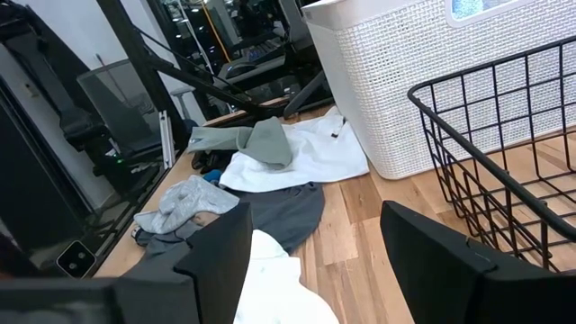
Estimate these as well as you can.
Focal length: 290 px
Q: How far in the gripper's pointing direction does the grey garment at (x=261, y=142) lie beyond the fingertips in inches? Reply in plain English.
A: The grey garment at (x=261, y=142): 15.3 in.
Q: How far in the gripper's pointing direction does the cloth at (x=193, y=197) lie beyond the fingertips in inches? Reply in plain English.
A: The cloth at (x=193, y=197): 10.1 in.
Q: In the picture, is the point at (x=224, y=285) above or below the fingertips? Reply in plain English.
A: In the picture, the point at (x=224, y=285) is below the fingertips.
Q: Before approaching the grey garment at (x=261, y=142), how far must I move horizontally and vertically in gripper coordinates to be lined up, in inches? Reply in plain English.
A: Shift 2.7 in to the left and 3.5 in down.
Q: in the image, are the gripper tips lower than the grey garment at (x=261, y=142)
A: Yes.
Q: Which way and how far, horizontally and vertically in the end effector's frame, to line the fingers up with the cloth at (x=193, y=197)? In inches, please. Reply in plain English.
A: To line the gripper up with the cloth at (x=193, y=197) in its own frame, it should move 5.8 in to the left and 5.0 in down.
